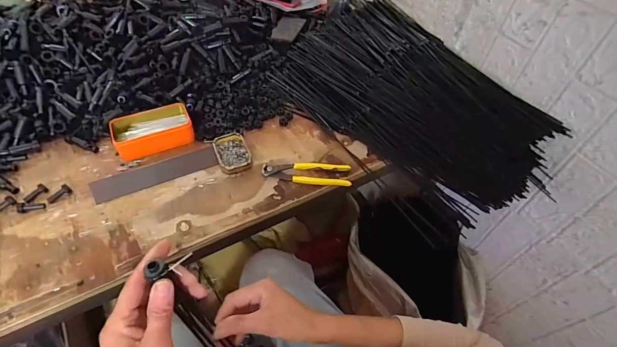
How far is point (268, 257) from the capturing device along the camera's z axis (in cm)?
63.2

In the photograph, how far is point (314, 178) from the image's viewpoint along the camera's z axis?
629 mm

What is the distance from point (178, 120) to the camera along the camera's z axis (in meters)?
0.692

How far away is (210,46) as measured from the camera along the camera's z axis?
2.566 feet

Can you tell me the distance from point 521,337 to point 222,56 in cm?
99.9

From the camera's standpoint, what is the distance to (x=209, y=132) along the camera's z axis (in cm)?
68.4

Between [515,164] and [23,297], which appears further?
[515,164]

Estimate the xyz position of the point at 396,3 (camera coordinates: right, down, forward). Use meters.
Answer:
(0.202, -0.390, 0.779)

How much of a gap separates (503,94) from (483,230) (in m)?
0.353

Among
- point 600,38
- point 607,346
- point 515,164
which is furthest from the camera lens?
point 607,346

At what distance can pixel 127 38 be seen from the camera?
0.725 meters

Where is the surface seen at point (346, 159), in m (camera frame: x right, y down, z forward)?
(0.074, -0.028, 0.669)

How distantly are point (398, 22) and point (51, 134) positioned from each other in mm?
749

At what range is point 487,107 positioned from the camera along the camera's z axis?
24.22 inches

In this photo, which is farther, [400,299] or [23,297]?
[400,299]

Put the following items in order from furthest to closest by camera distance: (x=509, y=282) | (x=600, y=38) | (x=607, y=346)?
(x=509, y=282)
(x=607, y=346)
(x=600, y=38)

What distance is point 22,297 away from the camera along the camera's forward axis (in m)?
0.487

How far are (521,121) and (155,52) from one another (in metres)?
0.729

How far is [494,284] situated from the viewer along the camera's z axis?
33.71 inches

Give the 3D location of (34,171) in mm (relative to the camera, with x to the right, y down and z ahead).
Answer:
(-499, -4, 618)

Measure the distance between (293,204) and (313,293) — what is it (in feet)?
0.521

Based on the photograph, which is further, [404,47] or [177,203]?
[404,47]

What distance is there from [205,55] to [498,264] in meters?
0.846
